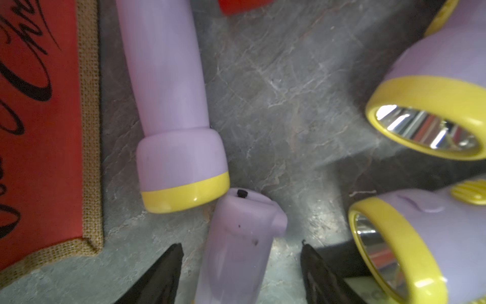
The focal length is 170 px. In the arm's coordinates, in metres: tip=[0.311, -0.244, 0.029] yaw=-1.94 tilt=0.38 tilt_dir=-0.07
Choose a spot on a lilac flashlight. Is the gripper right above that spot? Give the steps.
Lilac flashlight: pixel (237, 249)
Going straight down, the gripper lands at: (241, 249)
Offset right in the image ≈ -0.002 m
Offset up in the image ≈ 0.007 m
Image right, in the arm's axes = (cos(yaw), sin(yaw)) = (cos(-1.94), sin(-1.94)) = (-0.361, -0.933)
Image up, in the arm's axes = (-sin(yaw), cos(yaw)) = (0.933, -0.361)
Move = offset right × image right + offset up × image up = -0.002 × (-0.361, -0.933) + 0.007 × (0.933, -0.361) = (0.007, -0.001) m
New position = tip + move = (0.311, -0.244) + (0.007, -0.001) = (0.318, -0.245) m
Length of the move = √(0.007² + (-0.001)²) = 0.007 m
Lined up (within 0.02 m)? 0.007 < 0.02, so yes
